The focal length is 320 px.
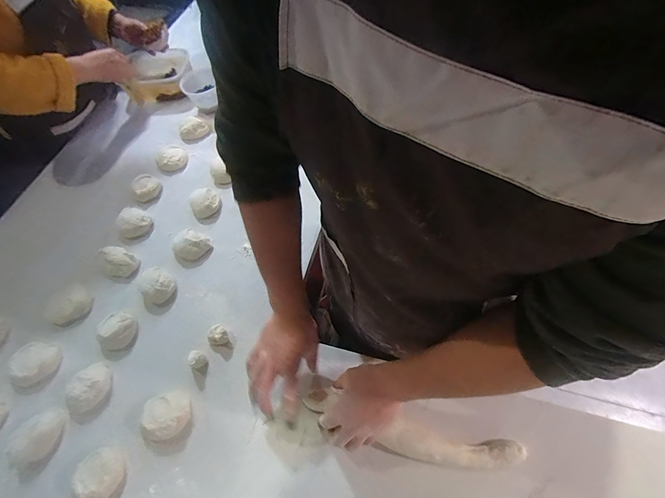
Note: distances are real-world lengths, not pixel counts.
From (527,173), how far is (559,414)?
1.775 feet

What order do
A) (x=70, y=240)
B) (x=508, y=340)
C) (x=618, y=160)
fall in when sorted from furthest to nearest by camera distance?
(x=70, y=240) → (x=508, y=340) → (x=618, y=160)

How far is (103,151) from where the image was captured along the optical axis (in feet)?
2.937

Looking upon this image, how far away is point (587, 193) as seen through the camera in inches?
5.76

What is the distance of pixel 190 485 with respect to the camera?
1.643 ft

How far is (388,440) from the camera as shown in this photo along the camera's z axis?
50.3cm

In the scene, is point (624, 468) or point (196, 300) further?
point (196, 300)

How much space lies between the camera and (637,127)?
0.122m

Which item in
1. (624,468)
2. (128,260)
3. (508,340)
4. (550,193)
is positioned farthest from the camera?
(128,260)

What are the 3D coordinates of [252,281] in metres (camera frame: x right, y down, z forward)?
(-0.165, 0.067, 0.662)

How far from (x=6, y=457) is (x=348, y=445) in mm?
567

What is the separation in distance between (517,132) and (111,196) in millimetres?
972

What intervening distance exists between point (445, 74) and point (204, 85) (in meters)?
0.960

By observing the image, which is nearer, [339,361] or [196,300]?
[339,361]

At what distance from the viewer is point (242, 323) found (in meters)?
0.624

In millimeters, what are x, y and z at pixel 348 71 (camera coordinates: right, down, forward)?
(9, -104, 186)

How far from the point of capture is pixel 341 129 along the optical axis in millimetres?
220

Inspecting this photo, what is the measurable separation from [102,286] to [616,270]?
0.816 m

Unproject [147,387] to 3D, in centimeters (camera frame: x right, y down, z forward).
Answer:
(-33.5, 25.1, 58.0)

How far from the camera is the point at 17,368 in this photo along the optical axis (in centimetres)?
59.2

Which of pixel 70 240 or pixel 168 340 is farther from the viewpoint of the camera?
pixel 70 240

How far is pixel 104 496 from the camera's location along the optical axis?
492mm
